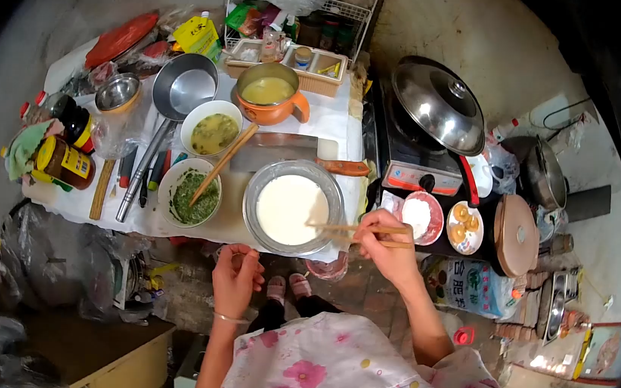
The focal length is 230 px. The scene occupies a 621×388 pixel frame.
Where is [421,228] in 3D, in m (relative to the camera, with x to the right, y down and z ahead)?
(0.334, 0.097, 0.637)

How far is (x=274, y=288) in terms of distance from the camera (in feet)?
3.84

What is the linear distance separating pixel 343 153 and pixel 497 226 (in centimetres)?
60.8

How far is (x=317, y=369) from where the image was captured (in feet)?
0.83

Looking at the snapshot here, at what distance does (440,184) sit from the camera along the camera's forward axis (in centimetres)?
63.0

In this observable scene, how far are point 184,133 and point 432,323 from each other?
0.58m

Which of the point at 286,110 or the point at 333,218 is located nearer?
the point at 333,218

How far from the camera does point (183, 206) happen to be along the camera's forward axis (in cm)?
42.6

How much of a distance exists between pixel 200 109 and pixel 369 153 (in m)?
0.48

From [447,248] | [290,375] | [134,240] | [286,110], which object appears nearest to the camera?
[290,375]

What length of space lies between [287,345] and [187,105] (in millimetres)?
585

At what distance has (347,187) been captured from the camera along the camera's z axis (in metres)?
0.52

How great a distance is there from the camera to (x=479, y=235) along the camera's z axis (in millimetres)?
648

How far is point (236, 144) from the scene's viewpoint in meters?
0.39

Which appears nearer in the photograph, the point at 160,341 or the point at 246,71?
the point at 246,71

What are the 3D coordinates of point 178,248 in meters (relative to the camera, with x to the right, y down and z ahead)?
(-0.757, 0.298, 1.153)

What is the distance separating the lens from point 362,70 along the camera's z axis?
25.78 inches

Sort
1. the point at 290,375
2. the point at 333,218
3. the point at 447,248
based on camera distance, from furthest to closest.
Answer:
the point at 447,248 > the point at 333,218 > the point at 290,375

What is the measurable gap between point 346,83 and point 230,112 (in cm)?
32.9

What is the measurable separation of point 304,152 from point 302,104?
0.360 ft

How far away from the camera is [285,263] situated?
1.23m

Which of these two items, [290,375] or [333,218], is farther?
[333,218]

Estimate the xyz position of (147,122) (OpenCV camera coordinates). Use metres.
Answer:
(-0.406, -0.192, 0.462)
